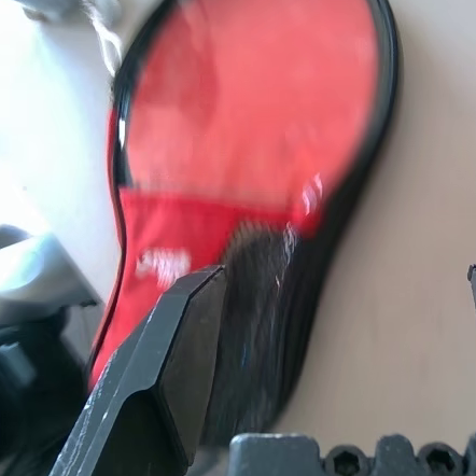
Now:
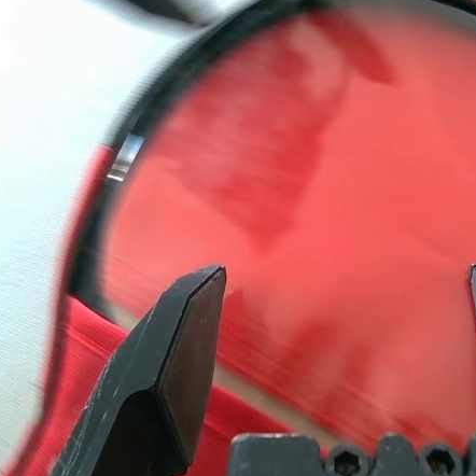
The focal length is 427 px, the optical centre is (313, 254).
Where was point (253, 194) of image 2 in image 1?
[210, 105]
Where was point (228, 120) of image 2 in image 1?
[186, 72]
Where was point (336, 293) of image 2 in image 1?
[266, 136]
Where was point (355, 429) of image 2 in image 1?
[293, 196]
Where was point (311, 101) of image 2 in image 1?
[228, 44]
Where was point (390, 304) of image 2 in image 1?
[296, 132]
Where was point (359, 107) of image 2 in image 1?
[255, 36]
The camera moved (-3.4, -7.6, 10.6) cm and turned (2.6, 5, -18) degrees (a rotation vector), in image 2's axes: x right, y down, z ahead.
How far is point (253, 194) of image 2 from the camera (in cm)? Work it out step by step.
Same point in image 1: (210, 105)
Lens distortion: small
Corrected for the turn = (210, 105) rotated by (-2.6, -5, 18) degrees = (221, 93)
Parallax in y = 93 - 194 = -101 px
Pixels from centre = 93 - 254 = -161 px
Depth = (focal length * move down - pixels from centre * move ahead) / parallax = (427 * (-7.6) - (-161) * 10.6) / (-101) = (-3245.2 - (-1706.6)) / (-101) = -1538.6 / (-101) = 15.2 cm
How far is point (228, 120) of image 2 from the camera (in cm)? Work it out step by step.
Same point in image 1: (186, 72)
Lens distortion: small
Corrected for the turn = (186, 72) rotated by (-2.6, -5, 18) degrees = (209, 54)
Parallax in y = 54 - 120 = -66 px
Pixels from centre = 54 - 254 = -200 px
Depth = (focal length * move down - pixels from centre * move ahead) / parallax = (427 * (-7.6) - (-200) * 10.6) / (-66) = (-3245.2 - (-2120)) / (-66) = -1125.2 / (-66) = 17.0 cm
